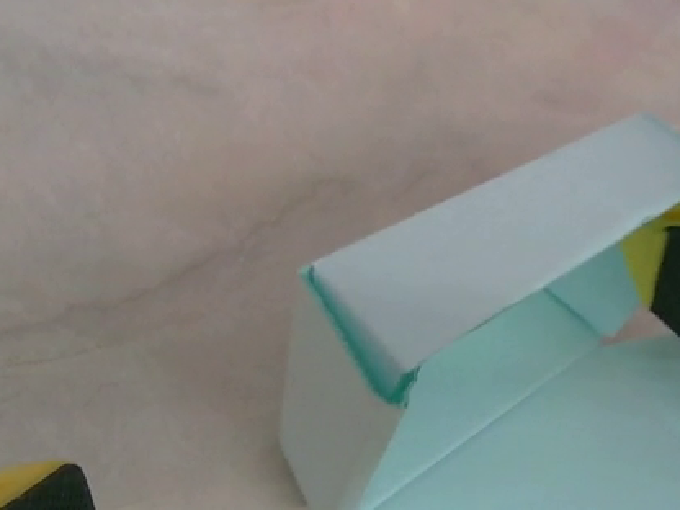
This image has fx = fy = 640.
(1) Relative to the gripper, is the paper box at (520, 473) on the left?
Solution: No.
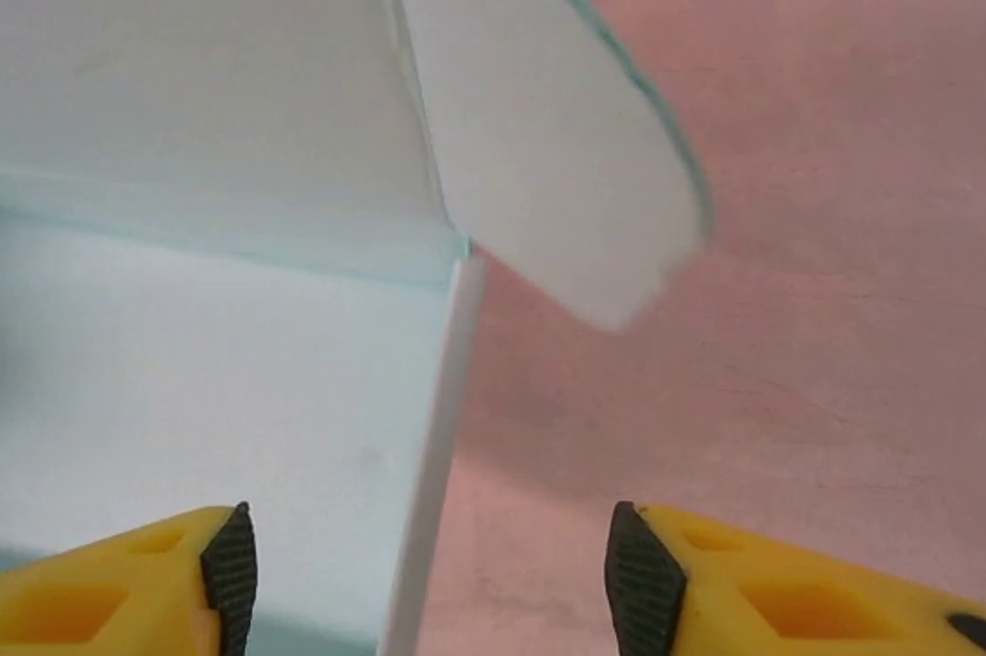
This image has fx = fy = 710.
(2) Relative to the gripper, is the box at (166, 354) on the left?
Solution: Yes.
